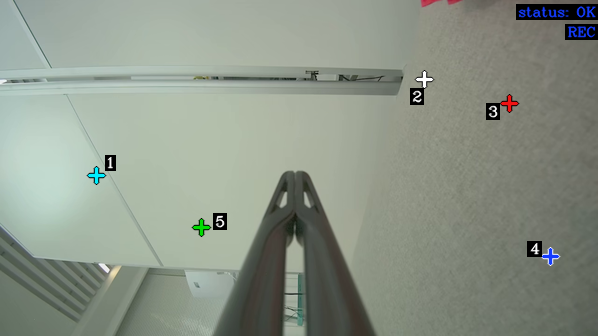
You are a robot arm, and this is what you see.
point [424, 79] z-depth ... 26.3 centimeters.
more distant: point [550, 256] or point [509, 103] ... Point [509, 103].
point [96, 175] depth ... 86.4 centimeters.
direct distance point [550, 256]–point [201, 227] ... 110.4 centimeters.
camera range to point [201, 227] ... 103.1 centimeters.
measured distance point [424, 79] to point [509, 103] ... 13.2 centimeters.
